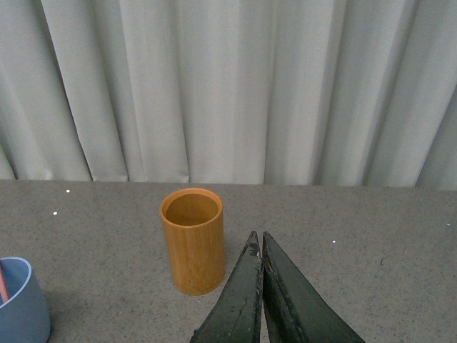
- With the gripper opened to 5.3 centimeters, will the holder at (192, 241) fit between the fingers? Answer yes or no.
- no
- Work out how far the holder at (192, 241) is from the camera's viewpoint.
- Maybe 34.5 centimeters.
- Can u tell how long the holder at (192, 241) is
- My estimate is 15.0 centimeters.
- At what distance from the camera does the blue cup at (22, 303) appear?
- The camera is 29.5 centimeters from the blue cup at (22, 303).
